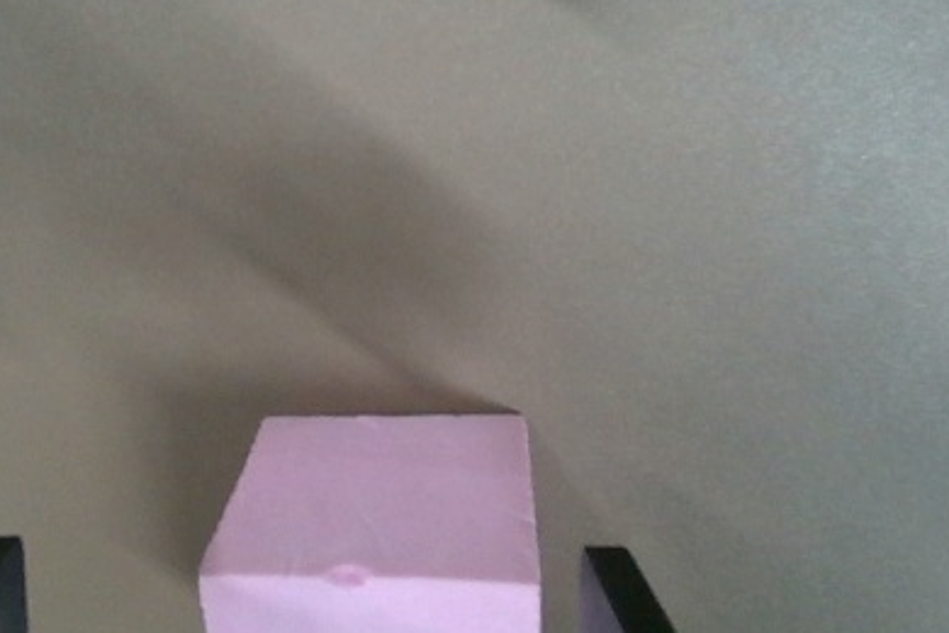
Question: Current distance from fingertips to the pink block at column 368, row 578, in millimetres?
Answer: about 12 mm

